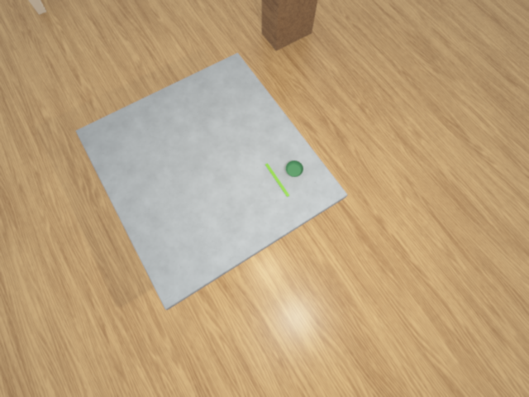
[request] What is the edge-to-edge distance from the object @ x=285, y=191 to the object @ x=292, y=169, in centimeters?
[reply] 3.6
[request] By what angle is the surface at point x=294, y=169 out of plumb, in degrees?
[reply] 88
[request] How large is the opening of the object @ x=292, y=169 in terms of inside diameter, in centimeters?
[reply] 6.1
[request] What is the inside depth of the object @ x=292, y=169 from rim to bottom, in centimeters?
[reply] 1.5
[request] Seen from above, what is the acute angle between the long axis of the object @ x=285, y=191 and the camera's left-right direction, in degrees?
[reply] 58
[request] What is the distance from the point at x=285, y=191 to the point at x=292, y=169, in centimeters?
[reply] 8.9
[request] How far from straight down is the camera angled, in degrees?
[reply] 20
